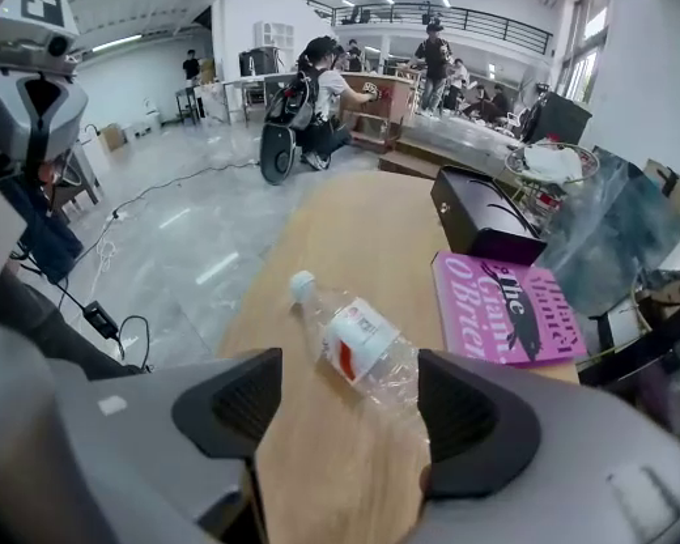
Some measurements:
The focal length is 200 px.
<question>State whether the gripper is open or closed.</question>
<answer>The gripper is open.</answer>
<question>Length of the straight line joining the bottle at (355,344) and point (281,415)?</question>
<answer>10.6 centimetres</answer>
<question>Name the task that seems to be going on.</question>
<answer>Picking up a plastic bottle</answer>
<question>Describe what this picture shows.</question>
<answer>A gripper's open jaws are over a wooden table holding a clear plastic bottle, a pink book and a dark box, with several people in a large white room behind it.</answer>
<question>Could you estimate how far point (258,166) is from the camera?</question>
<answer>151.4 centimetres</answer>
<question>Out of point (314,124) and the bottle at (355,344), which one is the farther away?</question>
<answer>point (314,124)</answer>
